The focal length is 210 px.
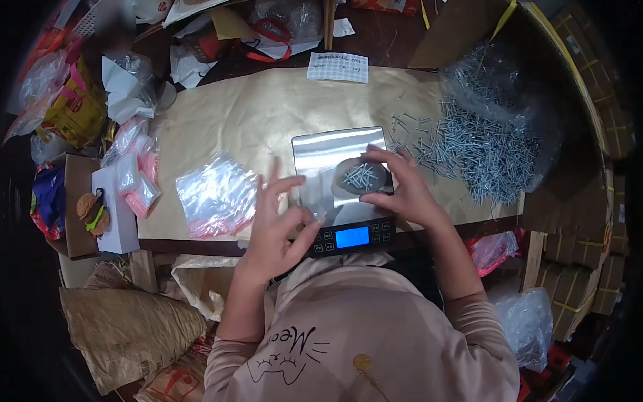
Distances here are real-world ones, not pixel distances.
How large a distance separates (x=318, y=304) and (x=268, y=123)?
1.083 feet

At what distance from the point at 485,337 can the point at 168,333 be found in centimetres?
76.3

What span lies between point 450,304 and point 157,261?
83.7cm

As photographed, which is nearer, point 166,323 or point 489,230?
point 489,230

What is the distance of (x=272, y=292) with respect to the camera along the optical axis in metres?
0.437

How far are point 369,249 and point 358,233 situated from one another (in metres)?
0.043

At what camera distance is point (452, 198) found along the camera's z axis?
0.393 meters

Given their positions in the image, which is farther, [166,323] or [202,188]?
[166,323]

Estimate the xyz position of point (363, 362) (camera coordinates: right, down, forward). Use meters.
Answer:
(0.045, 0.169, 0.171)

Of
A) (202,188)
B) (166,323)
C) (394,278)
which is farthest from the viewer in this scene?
(166,323)

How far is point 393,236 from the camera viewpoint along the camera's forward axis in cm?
38.0

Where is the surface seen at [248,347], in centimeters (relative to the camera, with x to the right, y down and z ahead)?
(-11.7, 23.6, 26.7)

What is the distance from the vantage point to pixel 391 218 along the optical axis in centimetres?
37.1

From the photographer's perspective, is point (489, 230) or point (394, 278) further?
point (489, 230)

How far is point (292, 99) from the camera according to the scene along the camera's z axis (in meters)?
0.385

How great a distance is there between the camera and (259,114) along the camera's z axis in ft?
1.263

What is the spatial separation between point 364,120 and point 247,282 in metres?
0.347

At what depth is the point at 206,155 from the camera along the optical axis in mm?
382

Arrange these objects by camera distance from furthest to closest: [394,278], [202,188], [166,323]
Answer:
[166,323]
[202,188]
[394,278]

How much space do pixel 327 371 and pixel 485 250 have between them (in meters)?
0.708

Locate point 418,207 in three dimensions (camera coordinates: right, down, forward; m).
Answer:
(0.134, 0.009, 0.271)

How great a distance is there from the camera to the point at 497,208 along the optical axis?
0.393 m

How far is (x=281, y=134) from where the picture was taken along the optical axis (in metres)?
0.388
